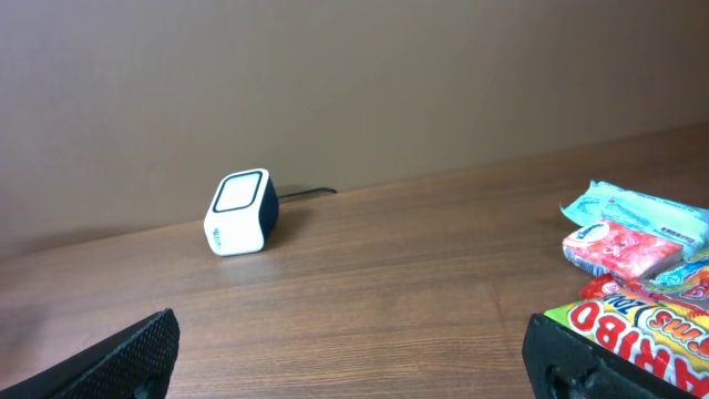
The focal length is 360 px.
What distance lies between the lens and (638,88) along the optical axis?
0.54 meters

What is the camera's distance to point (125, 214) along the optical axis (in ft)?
2.32

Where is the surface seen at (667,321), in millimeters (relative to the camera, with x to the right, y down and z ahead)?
(185, 72, 209)

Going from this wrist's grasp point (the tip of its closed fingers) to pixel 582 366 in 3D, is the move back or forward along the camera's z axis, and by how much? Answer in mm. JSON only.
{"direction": "back", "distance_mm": 23}

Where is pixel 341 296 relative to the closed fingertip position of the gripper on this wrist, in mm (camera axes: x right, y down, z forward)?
(-10, 73, 300)

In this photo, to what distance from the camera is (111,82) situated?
591mm

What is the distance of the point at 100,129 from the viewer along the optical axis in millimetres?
630

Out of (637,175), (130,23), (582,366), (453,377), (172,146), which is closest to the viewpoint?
(582,366)

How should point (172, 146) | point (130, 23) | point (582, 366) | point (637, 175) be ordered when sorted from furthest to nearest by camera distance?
point (172, 146), point (130, 23), point (637, 175), point (582, 366)

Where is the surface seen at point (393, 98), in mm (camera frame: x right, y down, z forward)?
(68, -159, 569)

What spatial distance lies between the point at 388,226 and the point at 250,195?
0.21 metres

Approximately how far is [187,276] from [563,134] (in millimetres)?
620

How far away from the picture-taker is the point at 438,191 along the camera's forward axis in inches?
22.12

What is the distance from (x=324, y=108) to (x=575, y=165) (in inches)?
15.49

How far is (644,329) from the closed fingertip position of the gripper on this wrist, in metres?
0.22

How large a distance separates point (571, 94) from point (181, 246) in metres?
0.68

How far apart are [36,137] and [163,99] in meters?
0.27

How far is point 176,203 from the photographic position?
27.11 inches

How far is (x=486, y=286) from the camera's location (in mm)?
357

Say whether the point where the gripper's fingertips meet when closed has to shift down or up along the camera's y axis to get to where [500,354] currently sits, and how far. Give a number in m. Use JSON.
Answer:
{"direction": "down", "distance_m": 0.090}

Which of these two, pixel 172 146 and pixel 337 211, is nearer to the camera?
pixel 337 211

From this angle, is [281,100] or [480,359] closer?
[480,359]

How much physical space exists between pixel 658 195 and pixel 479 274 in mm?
249

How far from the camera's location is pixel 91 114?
0.62 meters

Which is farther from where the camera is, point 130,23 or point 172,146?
point 172,146

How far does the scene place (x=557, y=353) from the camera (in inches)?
3.13

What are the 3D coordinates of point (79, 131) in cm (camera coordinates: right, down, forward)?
(-48.5, -11.9, 63.5)
